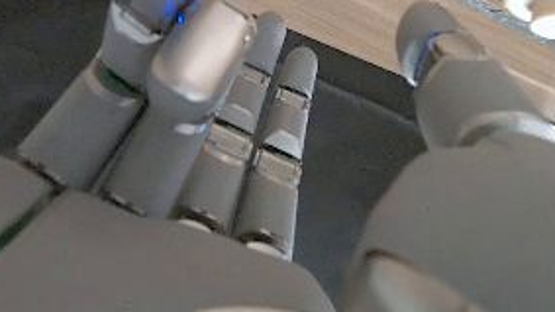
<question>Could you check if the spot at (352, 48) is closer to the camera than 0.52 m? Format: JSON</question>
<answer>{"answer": false}</answer>
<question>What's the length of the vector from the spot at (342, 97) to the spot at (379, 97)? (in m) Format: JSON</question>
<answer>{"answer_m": 0.067}</answer>
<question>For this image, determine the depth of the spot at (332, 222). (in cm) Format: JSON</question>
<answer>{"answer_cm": 67.9}</answer>
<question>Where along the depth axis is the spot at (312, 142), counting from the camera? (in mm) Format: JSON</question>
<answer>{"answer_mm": 662}</answer>
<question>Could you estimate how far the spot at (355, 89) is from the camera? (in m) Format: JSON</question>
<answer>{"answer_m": 0.689}</answer>
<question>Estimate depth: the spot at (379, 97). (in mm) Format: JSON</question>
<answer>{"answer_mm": 706}</answer>
